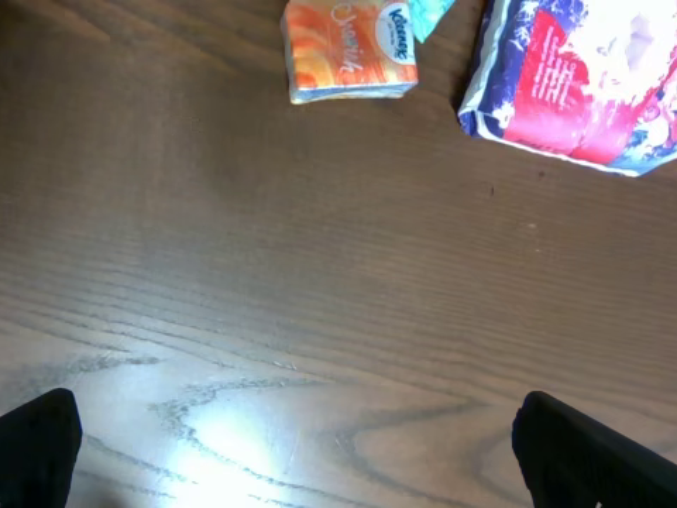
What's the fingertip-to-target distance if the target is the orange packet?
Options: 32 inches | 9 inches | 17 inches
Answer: 9 inches
